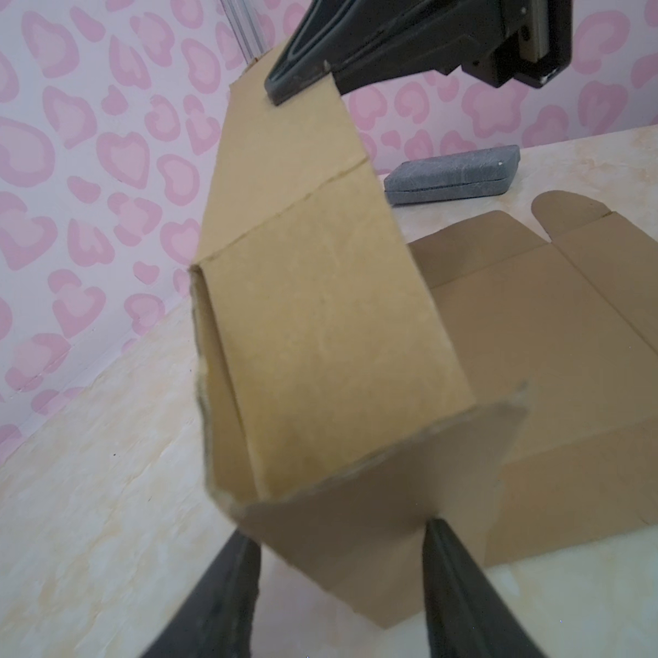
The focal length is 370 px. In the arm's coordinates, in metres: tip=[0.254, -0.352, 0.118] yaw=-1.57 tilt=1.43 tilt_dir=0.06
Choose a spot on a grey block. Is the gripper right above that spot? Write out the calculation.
Grey block: at (454, 170)
Going straight down, the gripper lands: below the image
Gap right in the image ≈ 0.127 m
Gap up in the image ≈ 0.413 m
Image right, in the arm's axes = (cos(yaw), sin(yaw)) = (cos(-1.57), sin(-1.57)) = (0.001, -1.000)
Image up, in the arm's axes = (-sin(yaw), cos(yaw)) = (1.000, 0.001)
Move = gap right · image right + gap up · image up = 0.127 · (0.001, -1.000) + 0.413 · (1.000, 0.001) = (0.413, -0.127) m
Goal = tip + move = (0.254, -0.352) + (0.413, -0.127) = (0.667, -0.479) m
Distance to move = √(0.413² + (-0.127)²) = 0.432 m
Lined up (within 0.02 m)? 0.432 ≥ 0.02, so no
